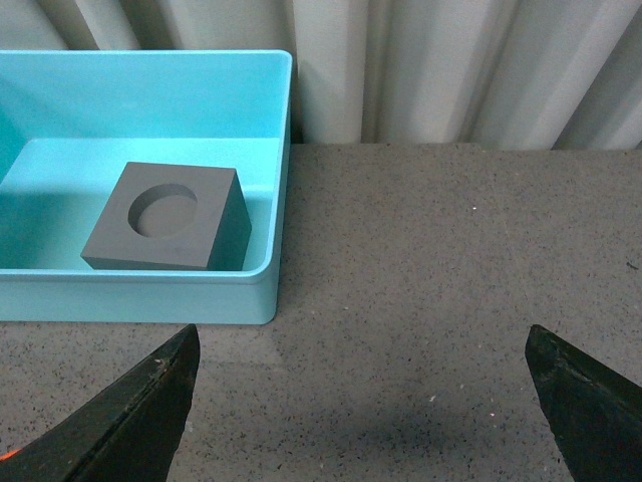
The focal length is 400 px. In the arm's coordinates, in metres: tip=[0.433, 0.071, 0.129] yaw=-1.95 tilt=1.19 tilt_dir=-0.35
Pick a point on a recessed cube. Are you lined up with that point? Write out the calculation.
Recessed cube: at (171, 216)
Going straight down, the gripper lands at: (346, 473)
Gap right in the picture ≈ -0.129 m
Gap up in the picture ≈ 0.156 m
Picture right, in the arm's axes = (cos(yaw), sin(yaw)) = (cos(-1.95), sin(-1.95)) = (-0.370, -0.929)
Picture up, in the arm's axes = (-sin(yaw), cos(yaw)) = (0.929, -0.370)
Move = gap right * picture right + gap up * picture up = -0.129 * (-0.370, -0.929) + 0.156 * (0.929, -0.370) = (0.193, 0.062) m
Target = tip + move = (0.433, 0.071) + (0.193, 0.062) = (0.626, 0.133) m
Length of the move = sqrt(0.193^2 + 0.062^2) = 0.203 m
Lined up (within 0.02 m)? 0.203 >= 0.02, so no
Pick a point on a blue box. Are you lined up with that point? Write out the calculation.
Blue box: at (83, 114)
Going straight down, the gripper lands at: (346, 473)
Gap right in the picture ≈ -0.273 m
Gap up in the picture ≈ 0.323 m
Picture right, in the arm's axes = (cos(yaw), sin(yaw)) = (cos(-1.95), sin(-1.95)) = (-0.370, -0.929)
Picture up, in the arm's axes = (-sin(yaw), cos(yaw)) = (0.929, -0.370)
Move = gap right * picture right + gap up * picture up = -0.273 * (-0.370, -0.929) + 0.323 * (0.929, -0.370) = (0.401, 0.134) m
Target = tip + move = (0.433, 0.071) + (0.401, 0.134) = (0.834, 0.205) m
Length of the move = sqrt(0.401^2 + 0.134^2) = 0.423 m
Lined up (within 0.02 m)? 0.423 >= 0.02, so no
